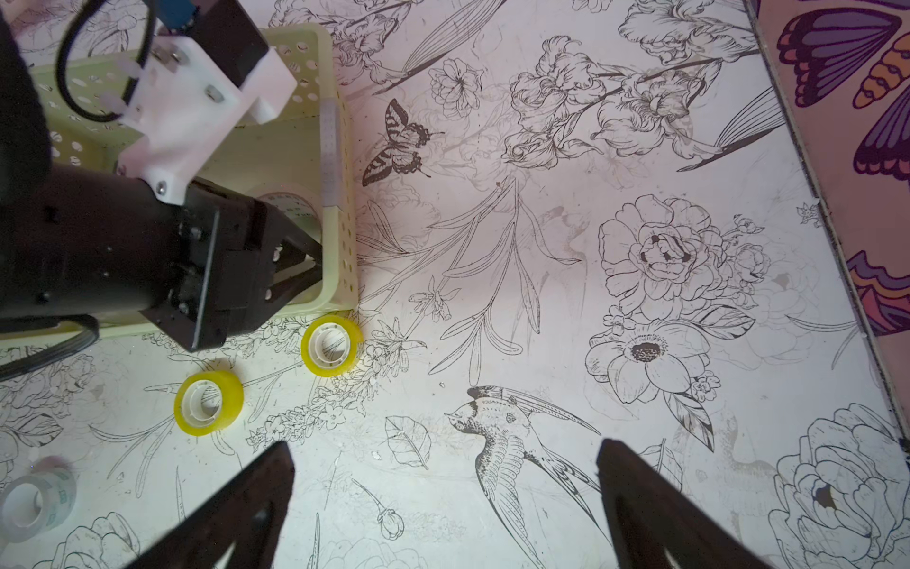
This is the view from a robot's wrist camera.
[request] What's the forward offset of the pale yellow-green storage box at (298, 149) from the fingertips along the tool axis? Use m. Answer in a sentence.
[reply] To be level with the pale yellow-green storage box at (298, 149), the gripper must still advance 0.276 metres.
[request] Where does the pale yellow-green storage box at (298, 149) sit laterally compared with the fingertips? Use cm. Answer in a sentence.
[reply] Laterally, the pale yellow-green storage box at (298, 149) lies away from the gripper tips by 15.0 centimetres left.
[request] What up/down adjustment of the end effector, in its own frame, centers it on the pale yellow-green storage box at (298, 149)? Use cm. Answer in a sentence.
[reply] The up/down move of the end effector in its own frame that lines it up with the pale yellow-green storage box at (298, 149) is 5.4 centimetres up.
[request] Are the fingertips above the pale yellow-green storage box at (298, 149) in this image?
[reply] No.
